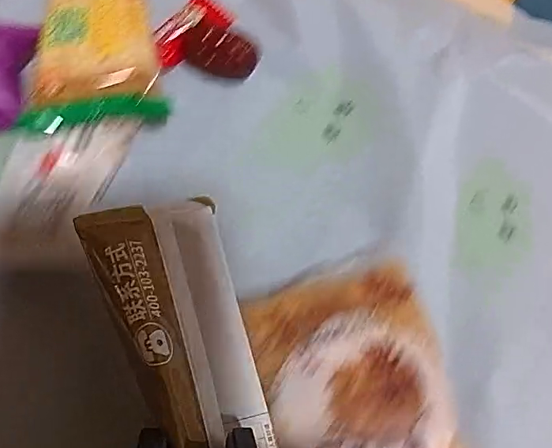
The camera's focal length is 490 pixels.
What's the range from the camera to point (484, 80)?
approx. 248 mm
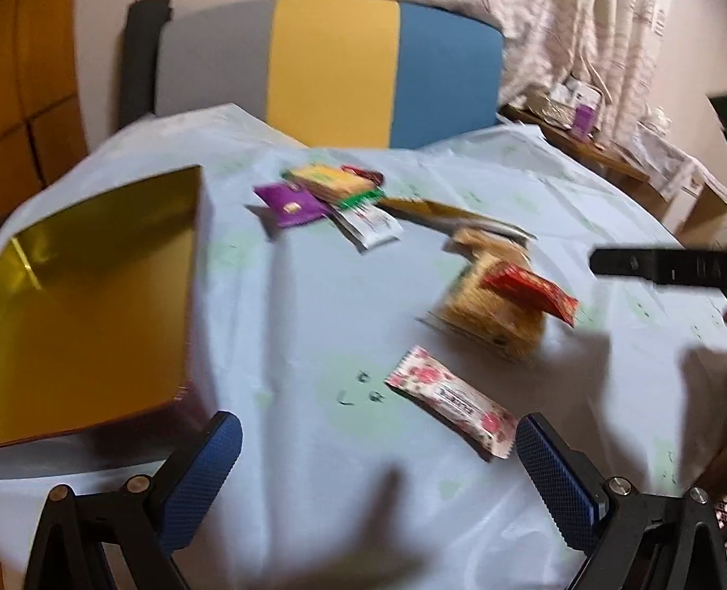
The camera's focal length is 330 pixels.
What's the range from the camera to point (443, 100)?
approx. 905 mm
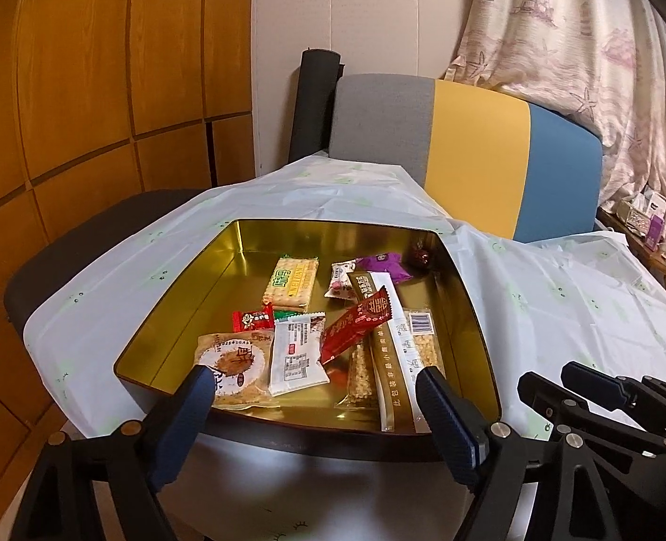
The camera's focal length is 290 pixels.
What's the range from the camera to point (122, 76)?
approx. 546 mm
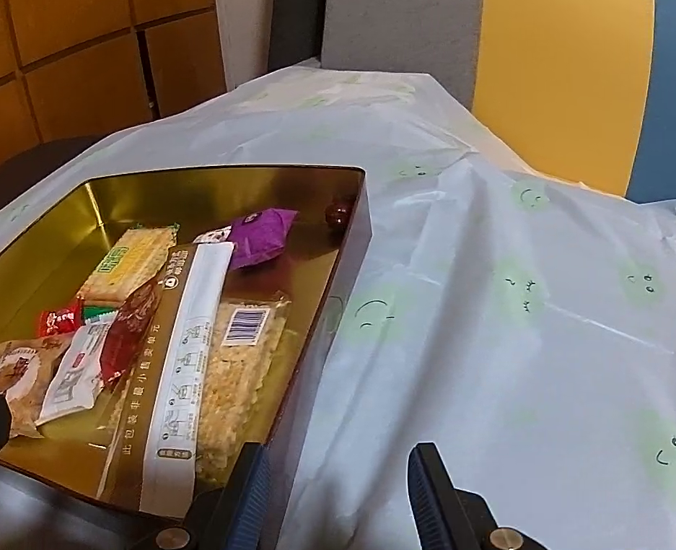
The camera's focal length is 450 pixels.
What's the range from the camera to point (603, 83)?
approx. 753 mm
